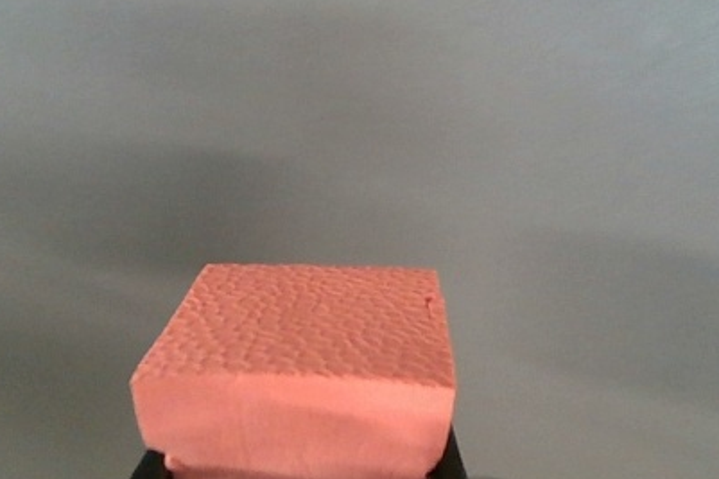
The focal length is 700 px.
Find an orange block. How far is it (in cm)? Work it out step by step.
Location: (291, 391)
Opposite edges: (144, 440), (445, 440)
Span in the image = 445 - 144 = 301 px
Actual span: about 5.4 cm
Distance = focal length * actual span / span in the image = 700 * 5.4 / 301 = 12.6 cm
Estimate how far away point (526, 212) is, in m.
0.326
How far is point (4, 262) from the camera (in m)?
0.374
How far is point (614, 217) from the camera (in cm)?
32.0
